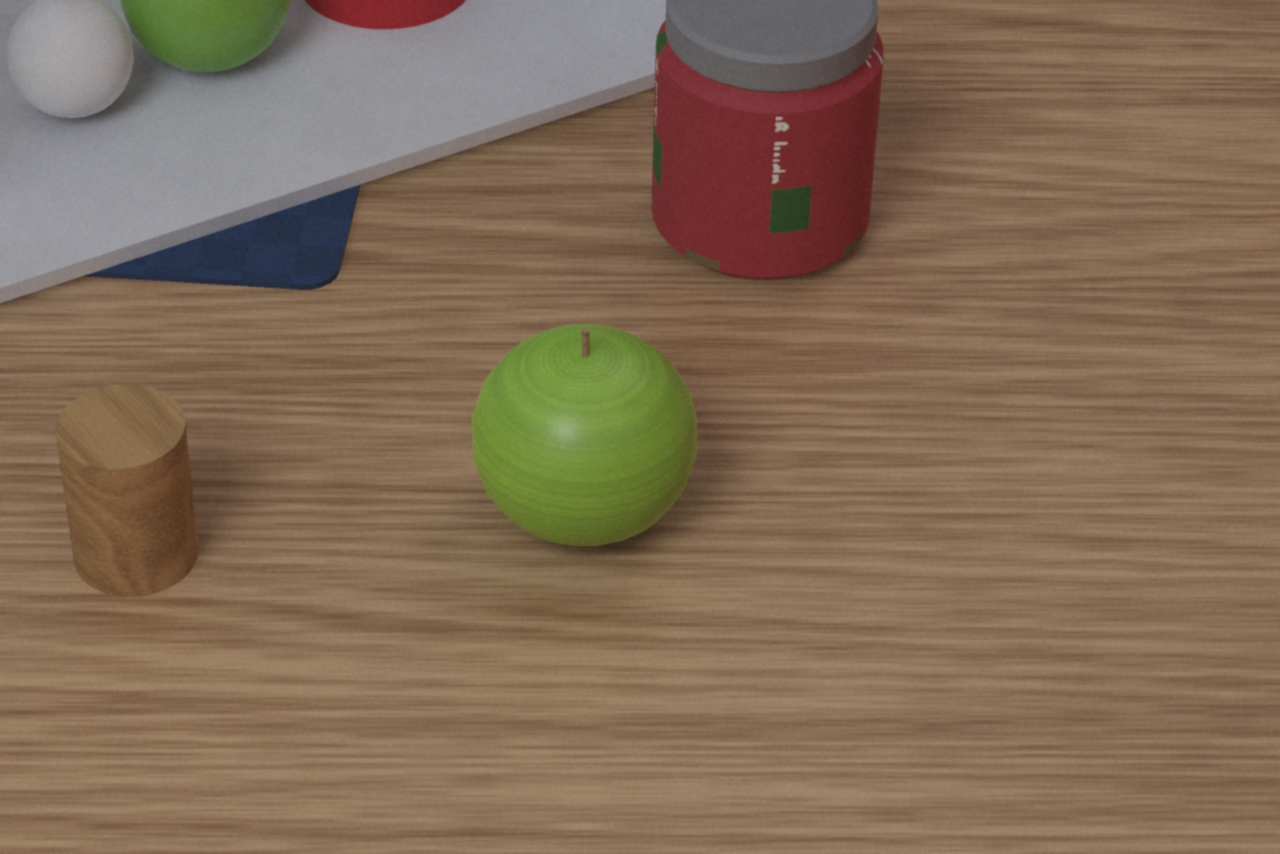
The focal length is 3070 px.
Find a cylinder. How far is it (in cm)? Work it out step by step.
Pixel: (128, 489)
Endpoints: (115, 385), (141, 595)
Size in the image = √((141 - 115)² + (595 - 385)²) = 212 px
Physical size ≈ 6.6 cm
Depth = focal length · physical size / size in the image = 3070 · 6.6 / 212 = 95.6 cm
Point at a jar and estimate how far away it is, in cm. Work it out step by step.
Pixel: (765, 132)
Endpoints: (653, 135), (875, 141)
Size in the image = √((875 - 653)² + (141 - 135)²) = 222 px
Physical size ≈ 7.7 cm
Depth = focal length · physical size / size in the image = 3070 · 7.7 / 222 = 106.5 cm
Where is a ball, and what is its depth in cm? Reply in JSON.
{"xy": [70, 56], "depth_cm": 110.2}
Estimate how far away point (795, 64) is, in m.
1.021
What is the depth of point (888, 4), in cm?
121.7
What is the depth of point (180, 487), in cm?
94.4
